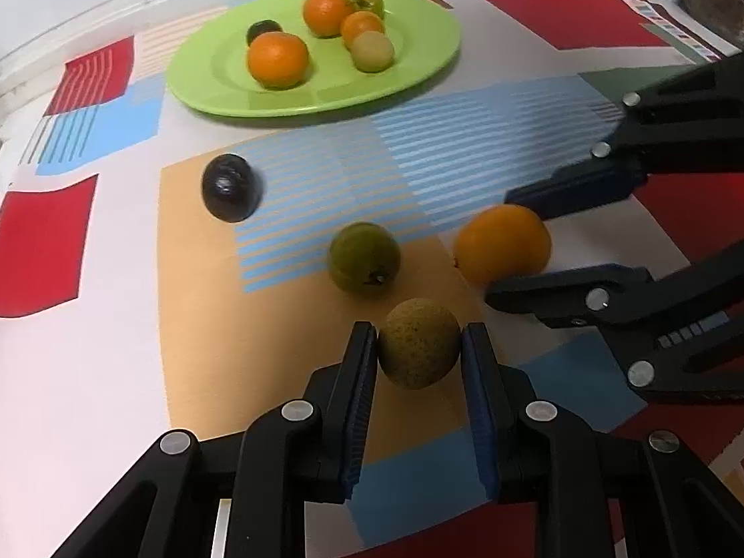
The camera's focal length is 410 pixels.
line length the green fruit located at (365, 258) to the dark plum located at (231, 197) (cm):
7.2
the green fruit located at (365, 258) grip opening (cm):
2.7
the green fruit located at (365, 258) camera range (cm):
14.3
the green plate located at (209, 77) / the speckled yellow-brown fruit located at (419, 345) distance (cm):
23.5
